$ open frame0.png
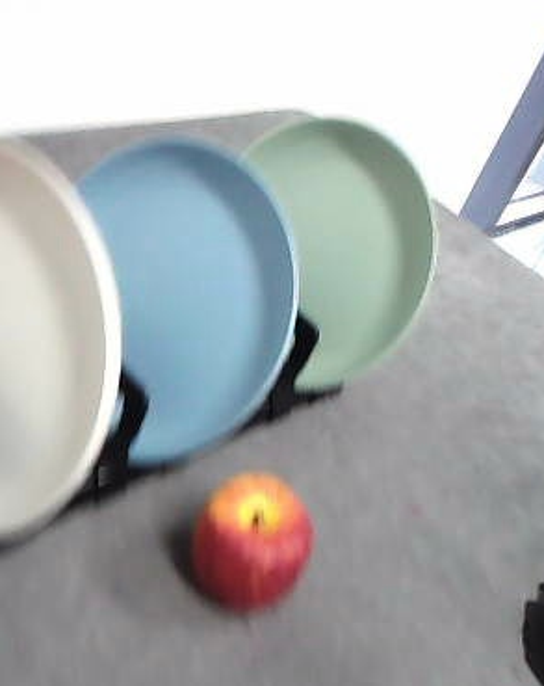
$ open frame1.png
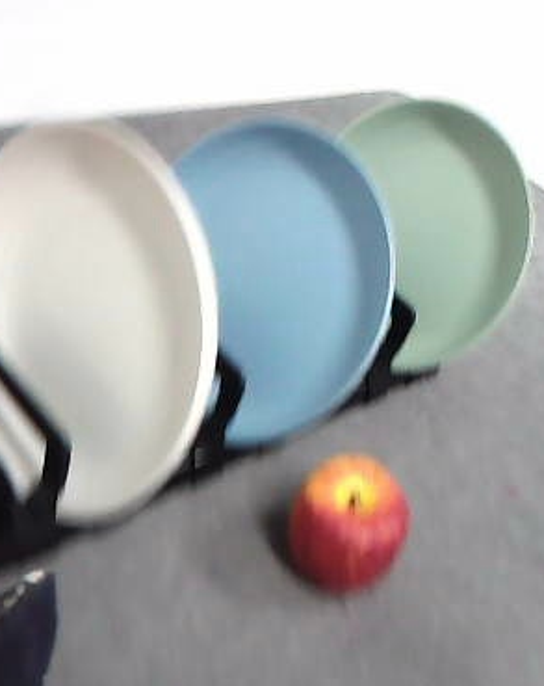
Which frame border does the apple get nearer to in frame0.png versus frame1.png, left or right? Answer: left
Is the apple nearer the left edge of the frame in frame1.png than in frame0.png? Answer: no
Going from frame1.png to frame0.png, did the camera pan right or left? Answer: right
